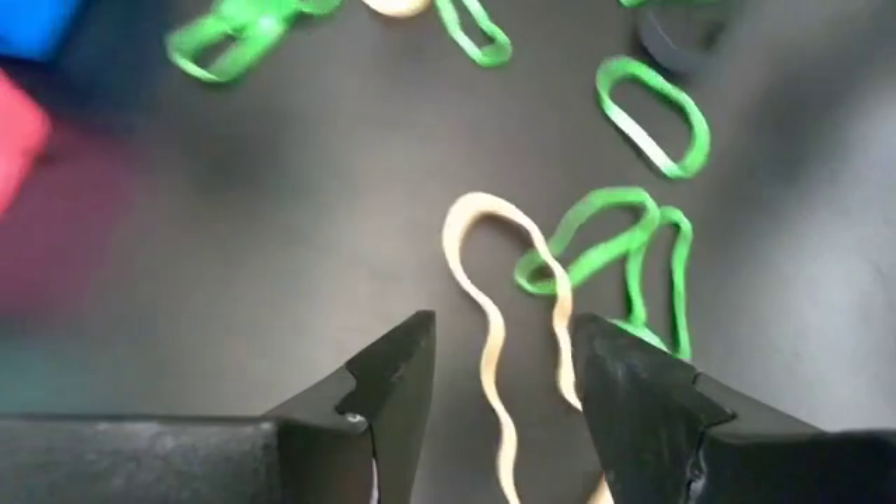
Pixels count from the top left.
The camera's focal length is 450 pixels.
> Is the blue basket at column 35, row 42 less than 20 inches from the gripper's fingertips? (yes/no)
Yes.
